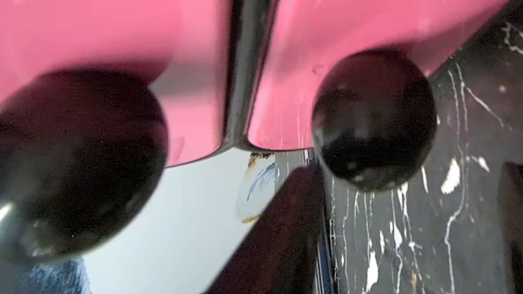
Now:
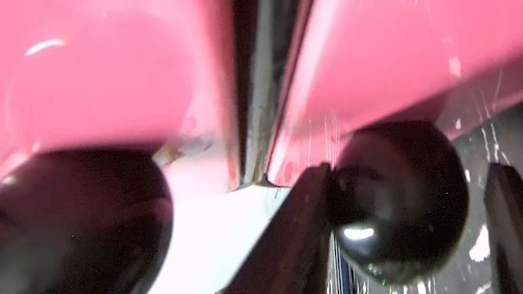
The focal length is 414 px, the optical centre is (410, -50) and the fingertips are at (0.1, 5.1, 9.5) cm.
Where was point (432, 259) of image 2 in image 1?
[404, 164]
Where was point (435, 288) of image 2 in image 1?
[410, 232]
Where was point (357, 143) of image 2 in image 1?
[336, 71]
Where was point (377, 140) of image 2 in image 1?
[355, 63]
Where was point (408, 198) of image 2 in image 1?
[382, 113]
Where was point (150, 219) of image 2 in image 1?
[145, 140]
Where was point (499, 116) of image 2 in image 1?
[464, 58]
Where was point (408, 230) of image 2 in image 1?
[383, 142]
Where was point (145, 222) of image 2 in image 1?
[141, 141]
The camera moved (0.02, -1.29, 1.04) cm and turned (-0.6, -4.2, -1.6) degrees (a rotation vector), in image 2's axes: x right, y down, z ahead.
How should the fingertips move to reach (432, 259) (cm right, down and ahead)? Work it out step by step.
Same point in image 1: (404, 164)
Lens distortion: small
Without the rotation = (404, 164) rotated by (0.6, 4.2, 1.6) degrees = (428, 159)
Parallax in y = 159 - 259 = -100 px
Pixels from centre = 159 - (-50) = 209 px
Depth = (focal length × move down - pixels from centre × move ahead) / parallax = (414 × (-1.29) - 209 × 1.04) / (-100) = (-534.06 - 217.36) / (-100) = -751.42 / (-100) = 7.5 cm
Right of the camera ≈ 0.4 cm
Down from the camera ≈ 5.2 cm
From the fingertips = (right, down, depth) - fingertips = (0.4, 5.2, 7.5) - (0.1, 5.1, 9.5) = (0.3, 0.1, -2.0) cm
Between the fingers? yes
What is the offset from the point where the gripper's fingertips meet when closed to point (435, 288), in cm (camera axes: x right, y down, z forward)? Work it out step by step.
Same point in image 1: (410, 232)
Lens distortion: small
Without the rotation = (410, 232) rotated by (0.6, 4.2, 1.6) degrees = (433, 227)
Parallax in y = 227 - 288 = -61 px
Pixels from centre = 227 - (-50) = 277 px
Depth = (focal length × move down - pixels from centre × move ahead) / parallax = (414 × (-1.29) - 277 × 1.04) / (-61) = (-534.06 - 288.08) / (-61) = -822.14 / (-61) = 13.5 cm
Right of the camera ≈ 0.8 cm
Down from the camera ≈ 10.3 cm
From the fingertips = (right, down, depth) - fingertips = (0.8, 10.3, 13.5) - (0.1, 5.1, 9.5) = (0.7, 5.2, 4.0) cm
Between the fingers? no
